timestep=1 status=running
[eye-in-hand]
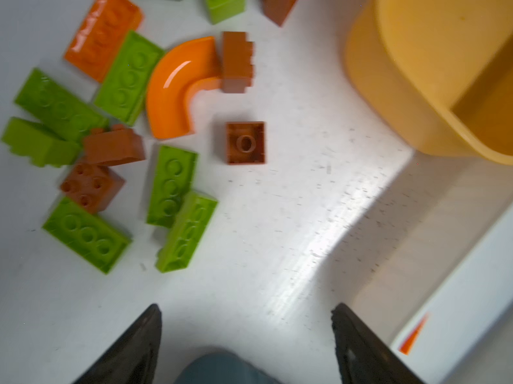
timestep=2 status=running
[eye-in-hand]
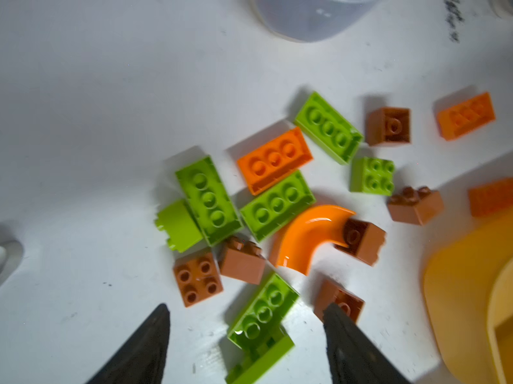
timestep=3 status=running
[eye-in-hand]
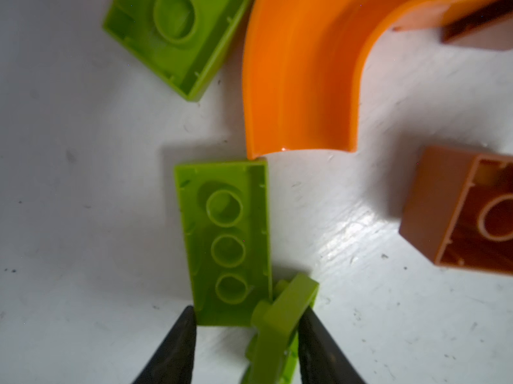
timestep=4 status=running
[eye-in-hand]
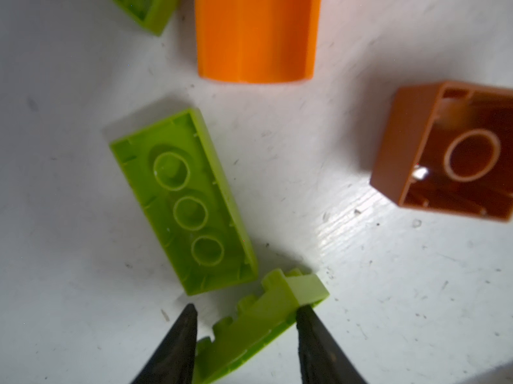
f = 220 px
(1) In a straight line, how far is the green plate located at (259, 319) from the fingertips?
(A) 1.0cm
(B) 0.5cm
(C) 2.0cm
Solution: (C) 2.0cm
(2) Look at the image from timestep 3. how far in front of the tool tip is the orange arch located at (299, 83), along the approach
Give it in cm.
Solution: 1.2cm
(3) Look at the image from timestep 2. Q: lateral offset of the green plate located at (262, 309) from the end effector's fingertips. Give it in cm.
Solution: Right: 1.6cm
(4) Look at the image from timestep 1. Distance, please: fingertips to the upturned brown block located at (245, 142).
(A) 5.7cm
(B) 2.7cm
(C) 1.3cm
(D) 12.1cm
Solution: (D) 12.1cm
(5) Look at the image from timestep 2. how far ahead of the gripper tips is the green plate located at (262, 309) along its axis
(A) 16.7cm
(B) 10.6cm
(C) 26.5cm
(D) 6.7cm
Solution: (D) 6.7cm
